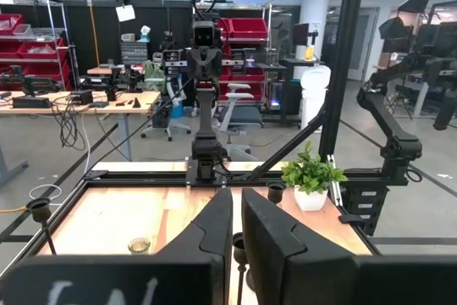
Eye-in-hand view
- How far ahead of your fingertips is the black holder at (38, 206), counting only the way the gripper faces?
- 25.6 cm.
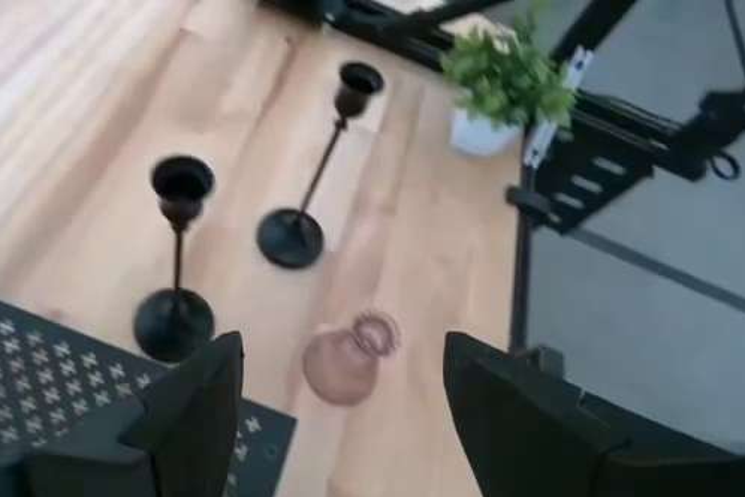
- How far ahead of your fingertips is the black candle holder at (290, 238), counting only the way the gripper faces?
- 37.1 cm.
